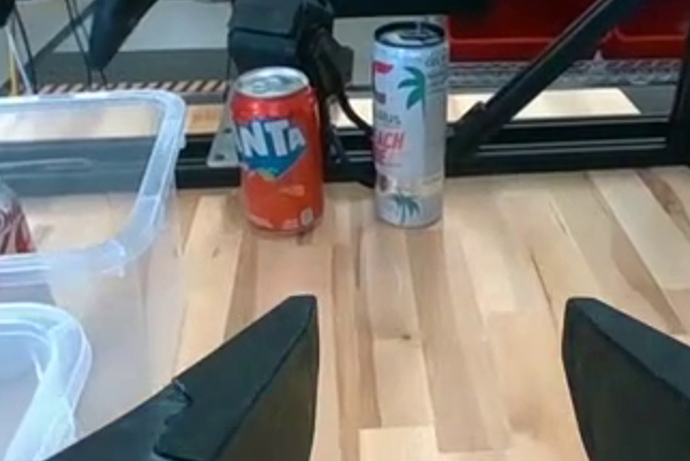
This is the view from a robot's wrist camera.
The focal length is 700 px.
end effector to the red can @ (273, 93) axial:
15.8 inches
the red can @ (273, 93) lateral position vs fingertips:
3.5 inches left
